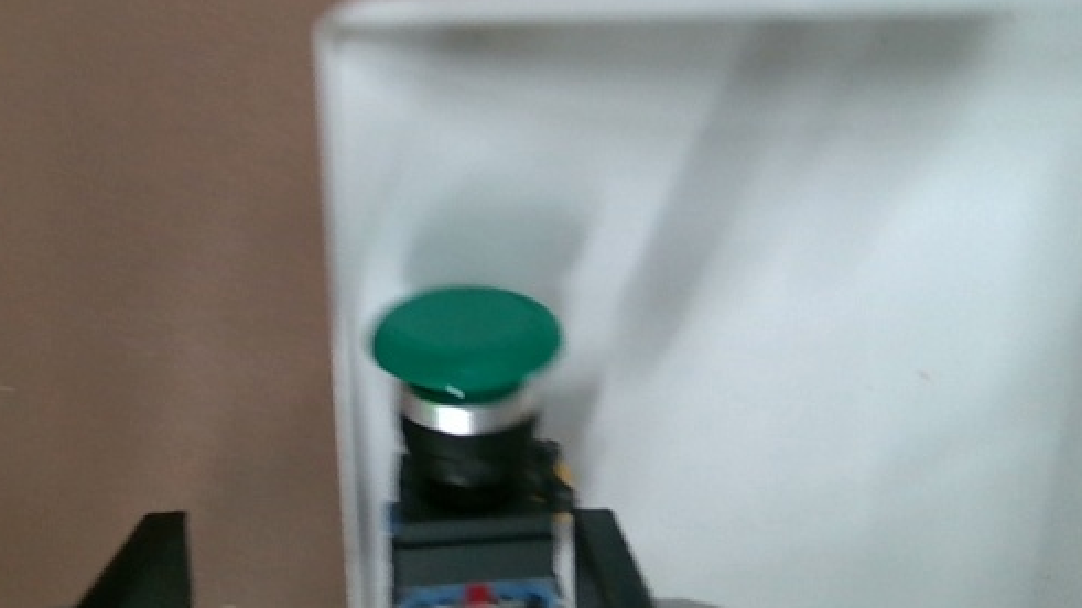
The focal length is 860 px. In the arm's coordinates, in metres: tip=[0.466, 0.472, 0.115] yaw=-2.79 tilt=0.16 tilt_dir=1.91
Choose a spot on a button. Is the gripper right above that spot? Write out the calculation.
Button: pixel (468, 459)
Going straight down, the gripper lands at: (378, 540)
Offset right in the picture ≈ 0.017 m
Offset up in the picture ≈ 0.017 m
Picture right, in the arm's axes = (cos(yaw), sin(yaw)) = (cos(-2.79), sin(-2.79)) = (-0.939, -0.344)
Picture up, in the arm's axes = (-sin(yaw), cos(yaw)) = (0.344, -0.939)
Move = offset right * picture right + offset up * picture up = 0.017 * (-0.939, -0.344) + 0.017 * (0.344, -0.939) = (-0.010, -0.022) m
Goal = tip + move = (0.466, 0.472) + (-0.010, -0.022) = (0.456, 0.450) m
Length of the move = sqrt((-0.010)^2 + (-0.022)^2) = 0.024 m
Lined up (within 0.02 m)? 0.024 >= 0.02, so no
